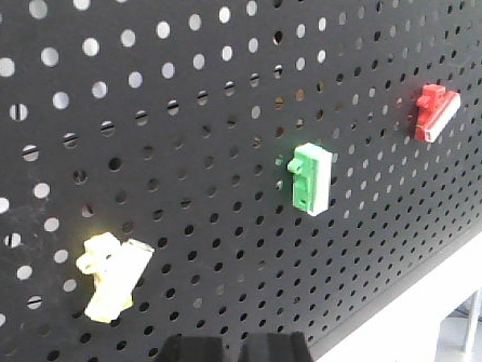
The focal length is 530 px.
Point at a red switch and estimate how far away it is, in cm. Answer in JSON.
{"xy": [439, 103], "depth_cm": 35.2}
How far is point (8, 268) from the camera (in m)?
0.21
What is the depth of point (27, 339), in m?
0.23
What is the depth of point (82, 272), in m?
0.24
